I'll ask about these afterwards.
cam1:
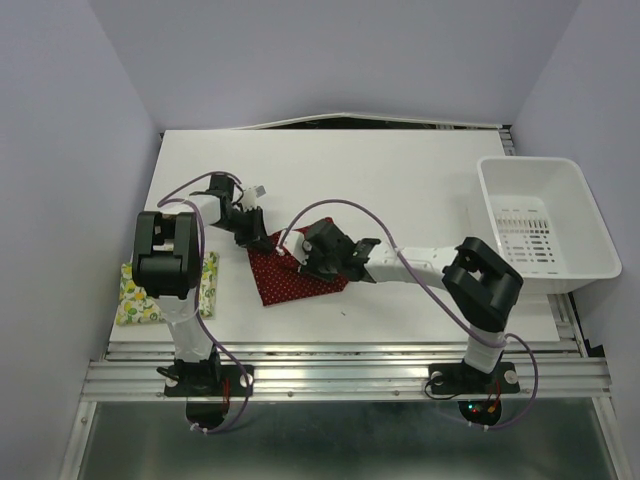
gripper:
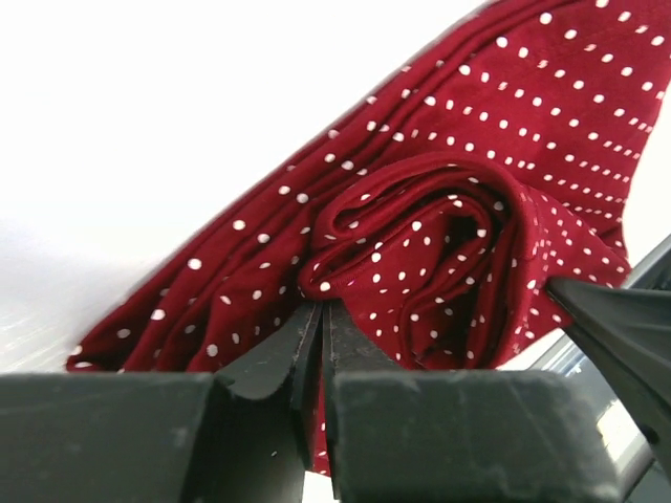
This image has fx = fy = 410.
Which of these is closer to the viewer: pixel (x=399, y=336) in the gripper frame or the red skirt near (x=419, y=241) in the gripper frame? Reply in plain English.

The red skirt near (x=419, y=241) in the gripper frame, by the look of it.

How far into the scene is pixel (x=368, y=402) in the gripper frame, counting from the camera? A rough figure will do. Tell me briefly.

Roughly 3 cm from the viewpoint.

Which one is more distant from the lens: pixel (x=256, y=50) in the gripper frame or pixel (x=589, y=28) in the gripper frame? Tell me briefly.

Probably pixel (x=589, y=28) in the gripper frame.

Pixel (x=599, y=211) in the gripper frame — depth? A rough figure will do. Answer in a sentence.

Pixel (x=599, y=211) in the gripper frame sits about 22 cm away.

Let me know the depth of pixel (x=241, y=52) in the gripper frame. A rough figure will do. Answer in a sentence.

It's about 10 cm away.

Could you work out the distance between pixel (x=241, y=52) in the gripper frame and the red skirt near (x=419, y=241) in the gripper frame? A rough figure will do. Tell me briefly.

About 9 cm apart.

